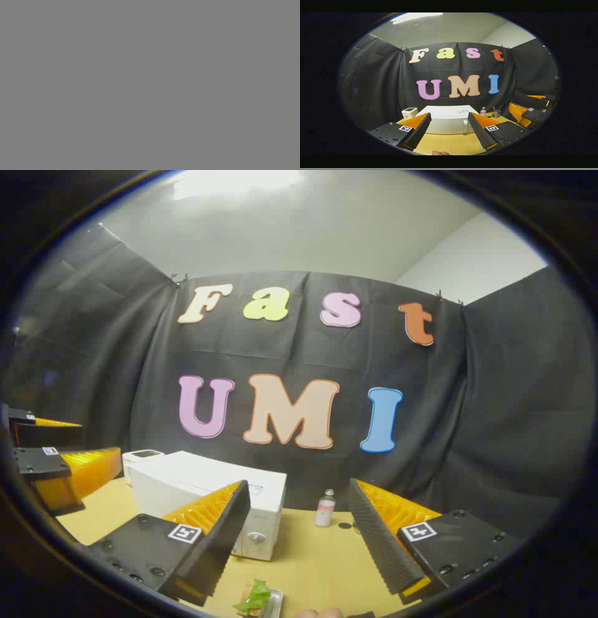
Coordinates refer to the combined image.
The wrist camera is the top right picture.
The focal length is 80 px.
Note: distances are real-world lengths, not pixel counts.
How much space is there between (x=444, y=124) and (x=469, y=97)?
0.466 m

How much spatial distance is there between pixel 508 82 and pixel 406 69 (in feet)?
4.019

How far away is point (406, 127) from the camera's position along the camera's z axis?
0.215ft

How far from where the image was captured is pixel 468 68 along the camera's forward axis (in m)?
0.801

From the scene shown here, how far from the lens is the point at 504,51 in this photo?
718mm

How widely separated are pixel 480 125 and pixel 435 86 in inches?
28.97

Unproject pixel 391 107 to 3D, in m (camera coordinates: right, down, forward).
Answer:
(-0.713, 0.309, 0.672)

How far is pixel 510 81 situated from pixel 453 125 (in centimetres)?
79.4

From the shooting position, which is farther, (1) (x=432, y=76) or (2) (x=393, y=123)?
(1) (x=432, y=76)

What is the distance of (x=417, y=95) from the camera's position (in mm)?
793

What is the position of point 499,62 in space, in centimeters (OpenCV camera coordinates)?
(63.4, -32.0, 74.6)

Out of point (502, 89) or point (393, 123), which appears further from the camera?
point (502, 89)

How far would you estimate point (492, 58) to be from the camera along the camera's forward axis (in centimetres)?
78.4

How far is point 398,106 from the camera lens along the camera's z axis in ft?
2.527

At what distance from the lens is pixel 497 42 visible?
826 millimetres

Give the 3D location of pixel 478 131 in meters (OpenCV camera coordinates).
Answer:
(0.040, 0.070, 0.076)

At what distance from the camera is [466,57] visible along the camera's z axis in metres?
0.810

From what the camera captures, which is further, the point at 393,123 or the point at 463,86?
the point at 463,86

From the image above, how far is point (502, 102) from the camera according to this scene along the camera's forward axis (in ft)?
2.170

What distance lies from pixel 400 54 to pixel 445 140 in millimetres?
1212

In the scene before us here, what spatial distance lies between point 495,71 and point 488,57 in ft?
0.784
